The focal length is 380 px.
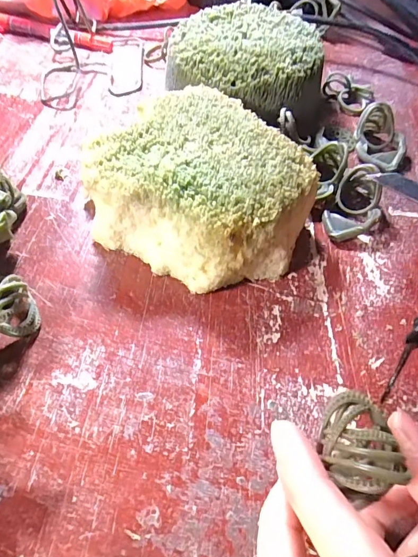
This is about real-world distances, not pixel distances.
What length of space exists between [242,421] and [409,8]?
0.349m

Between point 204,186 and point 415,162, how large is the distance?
0.165m

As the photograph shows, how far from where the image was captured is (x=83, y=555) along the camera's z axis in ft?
0.433

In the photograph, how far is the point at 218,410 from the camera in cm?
16.2

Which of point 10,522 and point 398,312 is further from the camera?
point 398,312

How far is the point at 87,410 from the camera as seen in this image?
160 millimetres

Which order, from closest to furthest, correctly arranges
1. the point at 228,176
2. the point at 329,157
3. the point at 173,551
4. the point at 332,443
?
the point at 332,443
the point at 173,551
the point at 228,176
the point at 329,157

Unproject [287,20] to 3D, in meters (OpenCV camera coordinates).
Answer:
(0.054, -0.178, 0.265)

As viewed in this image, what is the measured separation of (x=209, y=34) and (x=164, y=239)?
15.8 cm

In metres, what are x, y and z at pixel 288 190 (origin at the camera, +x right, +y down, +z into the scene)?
(0.037, -0.042, 0.181)

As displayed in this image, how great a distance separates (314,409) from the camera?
0.163 metres

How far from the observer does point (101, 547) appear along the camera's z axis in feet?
0.438

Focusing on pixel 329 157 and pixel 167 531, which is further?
pixel 329 157

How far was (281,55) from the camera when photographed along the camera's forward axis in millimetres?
238

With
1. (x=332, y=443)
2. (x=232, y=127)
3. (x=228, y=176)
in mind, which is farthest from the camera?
(x=232, y=127)

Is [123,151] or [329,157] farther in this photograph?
[329,157]

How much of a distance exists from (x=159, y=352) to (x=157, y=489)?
0.183ft

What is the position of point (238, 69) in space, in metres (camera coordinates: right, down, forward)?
(0.018, -0.127, 0.232)

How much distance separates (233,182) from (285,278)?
0.058m

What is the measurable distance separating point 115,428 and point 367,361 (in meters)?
0.115

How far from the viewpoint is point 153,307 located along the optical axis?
188 millimetres

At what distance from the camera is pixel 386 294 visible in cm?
19.7

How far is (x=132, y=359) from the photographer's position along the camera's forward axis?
0.173m
